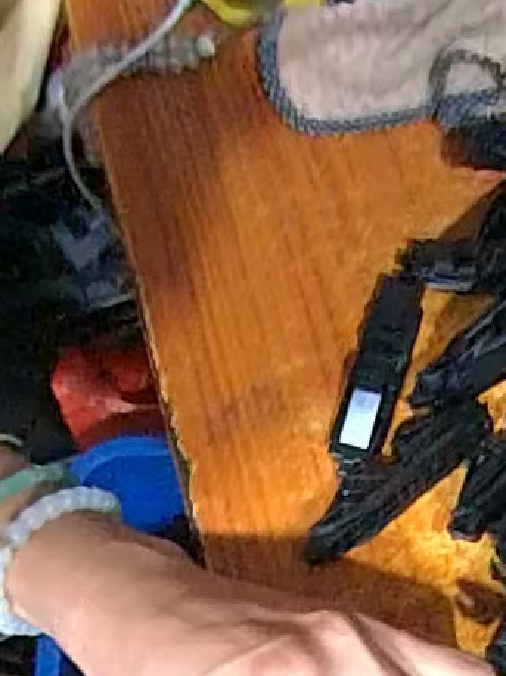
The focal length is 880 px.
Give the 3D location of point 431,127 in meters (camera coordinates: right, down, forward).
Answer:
(0.076, -0.088, 0.383)

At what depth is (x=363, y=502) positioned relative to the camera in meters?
0.29

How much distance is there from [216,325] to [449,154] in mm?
123

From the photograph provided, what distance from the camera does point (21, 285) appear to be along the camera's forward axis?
2.575 feet

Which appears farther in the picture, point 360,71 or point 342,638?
point 360,71

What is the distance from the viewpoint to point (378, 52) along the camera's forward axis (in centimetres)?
38.5

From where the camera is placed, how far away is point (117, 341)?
79.9cm

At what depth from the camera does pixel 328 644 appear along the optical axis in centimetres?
22.7

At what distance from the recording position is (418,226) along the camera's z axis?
360 mm

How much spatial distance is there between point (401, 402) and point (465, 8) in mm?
164

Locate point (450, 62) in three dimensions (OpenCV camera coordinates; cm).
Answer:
(8.1, -11.0, 36.9)

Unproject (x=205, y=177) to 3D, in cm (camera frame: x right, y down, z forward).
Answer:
(-1.9, -6.6, 39.1)

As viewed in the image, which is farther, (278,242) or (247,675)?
(278,242)

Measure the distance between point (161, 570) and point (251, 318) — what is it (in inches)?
4.60

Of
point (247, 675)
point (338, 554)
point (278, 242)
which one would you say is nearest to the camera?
point (247, 675)

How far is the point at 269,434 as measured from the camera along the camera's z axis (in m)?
0.32

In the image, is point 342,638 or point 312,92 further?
point 312,92

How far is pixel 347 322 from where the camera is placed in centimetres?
34.1

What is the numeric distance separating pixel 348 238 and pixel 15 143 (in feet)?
1.55

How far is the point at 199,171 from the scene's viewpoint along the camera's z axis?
394 mm

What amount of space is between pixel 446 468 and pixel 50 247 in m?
0.52

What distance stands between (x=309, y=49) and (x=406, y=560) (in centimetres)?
21.9

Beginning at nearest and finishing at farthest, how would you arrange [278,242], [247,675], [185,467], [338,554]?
1. [247,675]
2. [338,554]
3. [185,467]
4. [278,242]
